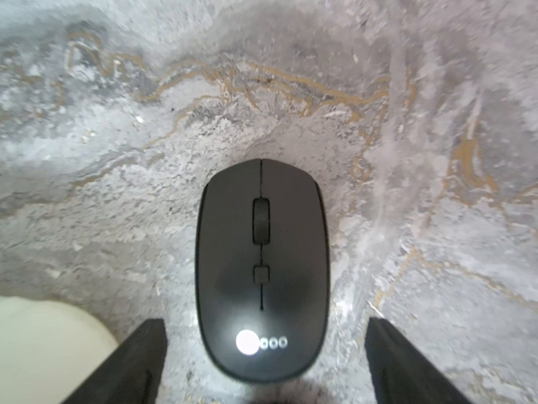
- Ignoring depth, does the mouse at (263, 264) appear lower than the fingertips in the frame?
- no
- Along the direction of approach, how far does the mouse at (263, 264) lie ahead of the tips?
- 2.5 centimetres
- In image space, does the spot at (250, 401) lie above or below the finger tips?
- below
